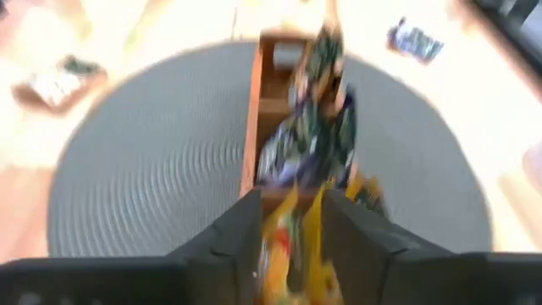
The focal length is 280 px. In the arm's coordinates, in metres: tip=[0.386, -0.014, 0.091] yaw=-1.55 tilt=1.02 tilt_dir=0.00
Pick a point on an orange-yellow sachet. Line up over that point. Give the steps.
Orange-yellow sachet: at (280, 263)
Where the gripper would land: (283, 246)
Offset right in the image ≈ -0.001 m
Offset up in the image ≈ -0.009 m
Image right, in the arm's axes = (cos(yaw), sin(yaw)) = (cos(-1.55), sin(-1.55)) = (0.021, -1.000)
Image up, in the arm's axes = (-sin(yaw), cos(yaw)) = (1.000, 0.021)
Move = offset right × image right + offset up × image up = -0.001 × (0.021, -1.000) + (-0.009) × (1.000, 0.021) = (-0.009, 0.001) m
New position = tip + move = (0.386, -0.014) + (-0.009, 0.001) = (0.377, -0.013) m
Length of the move = √((-0.009)² + 0.001²) = 0.009 m
Lined up before the move (within 0.02 m)? 0.009 < 0.02, so yes
